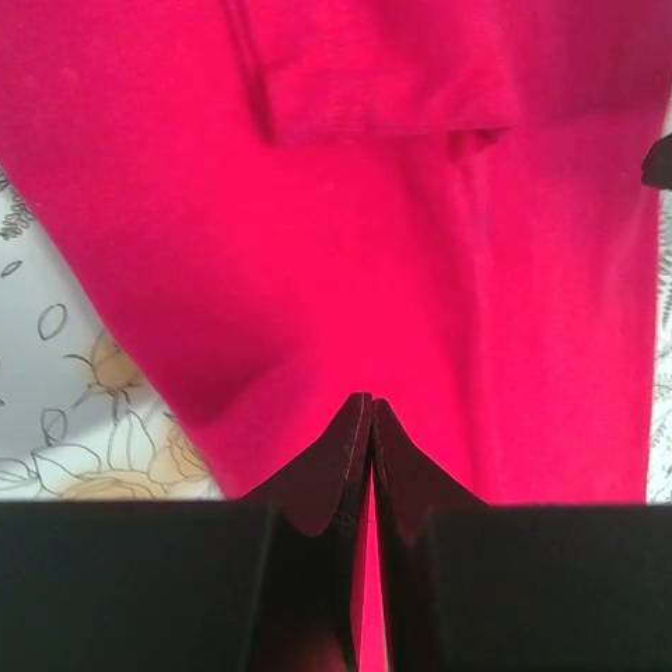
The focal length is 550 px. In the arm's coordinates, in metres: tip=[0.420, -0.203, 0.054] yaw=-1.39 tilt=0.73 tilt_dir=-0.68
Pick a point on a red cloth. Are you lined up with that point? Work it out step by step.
Red cloth: pixel (310, 203)
Going straight down, the gripper lands at: (311, 363)
Error right in the image: about 0.002 m
Error up in the image: about 0.049 m
Image right, in the arm's axes = (cos(yaw), sin(yaw)) = (cos(-1.39), sin(-1.39)) = (0.180, -0.984)
Image up, in the arm's axes = (-sin(yaw), cos(yaw)) = (0.984, 0.180)
Move = error right * image right + error up * image up = 0.002 * (0.180, -0.984) + 0.049 * (0.984, 0.180) = (0.049, 0.007) m
Target = tip + move = (0.420, -0.203) + (0.049, 0.007) = (0.469, -0.196) m
Length of the move = sqrt(0.049^2 + 0.007^2) = 0.049 m
Lined up (within 0.02 m)? 0.049 >= 0.02, so no
